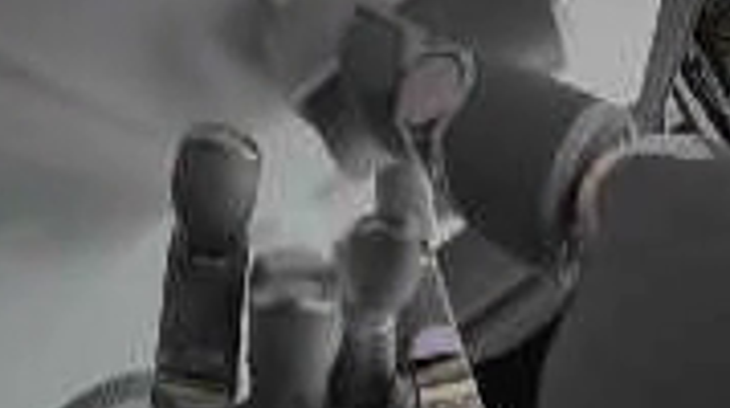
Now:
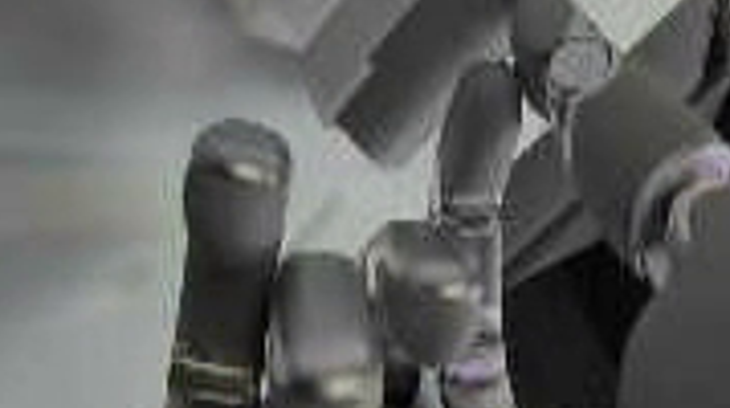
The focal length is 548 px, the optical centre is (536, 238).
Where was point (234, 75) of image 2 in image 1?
[200, 28]
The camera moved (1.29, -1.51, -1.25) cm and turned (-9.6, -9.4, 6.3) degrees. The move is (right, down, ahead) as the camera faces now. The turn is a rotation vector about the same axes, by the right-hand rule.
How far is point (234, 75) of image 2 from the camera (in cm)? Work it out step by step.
Same point in image 1: (200, 28)
Lens distortion: too large to triangulate
Depth ≈ 11.9 cm
